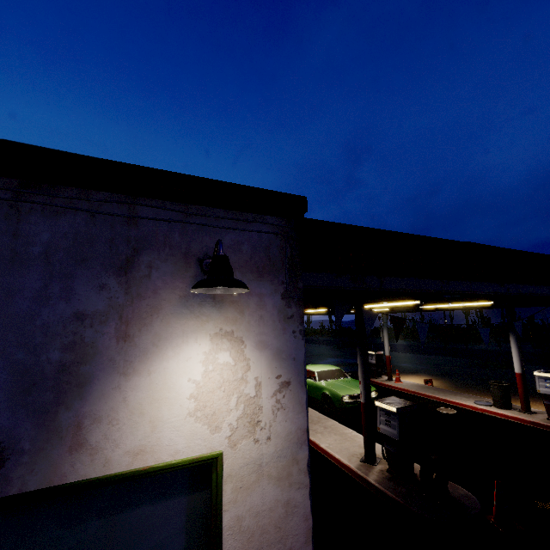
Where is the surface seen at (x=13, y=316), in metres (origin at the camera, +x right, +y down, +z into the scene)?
(-1.91, 0.30, 2.01)

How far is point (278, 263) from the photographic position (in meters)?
2.97

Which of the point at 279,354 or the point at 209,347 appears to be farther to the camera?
the point at 279,354

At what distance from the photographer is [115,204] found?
94.7 inches

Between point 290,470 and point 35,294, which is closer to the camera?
point 35,294

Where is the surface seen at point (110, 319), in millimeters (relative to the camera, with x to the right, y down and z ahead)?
(-1348, 362, 2252)

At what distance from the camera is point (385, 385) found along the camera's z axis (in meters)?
15.0

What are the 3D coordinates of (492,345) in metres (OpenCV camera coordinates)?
(24.25, 7.89, 30.61)

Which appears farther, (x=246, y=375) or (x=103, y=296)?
(x=246, y=375)

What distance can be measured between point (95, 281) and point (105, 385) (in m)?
0.83

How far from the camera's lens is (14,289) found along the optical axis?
80.1 inches

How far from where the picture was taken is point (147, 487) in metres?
2.22

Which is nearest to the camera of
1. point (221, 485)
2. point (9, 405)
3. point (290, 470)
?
point (9, 405)

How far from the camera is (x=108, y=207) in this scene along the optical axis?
238cm

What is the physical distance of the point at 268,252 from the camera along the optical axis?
2941mm

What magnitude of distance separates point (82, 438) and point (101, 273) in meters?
1.25

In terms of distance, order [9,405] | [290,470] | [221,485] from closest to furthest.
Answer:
1. [9,405]
2. [221,485]
3. [290,470]

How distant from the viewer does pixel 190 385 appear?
2.42 meters

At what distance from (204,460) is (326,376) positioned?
10857 millimetres

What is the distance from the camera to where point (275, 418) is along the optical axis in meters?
2.68

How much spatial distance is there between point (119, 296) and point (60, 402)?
0.86m

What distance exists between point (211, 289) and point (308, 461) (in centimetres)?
200

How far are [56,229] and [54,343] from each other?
90 centimetres
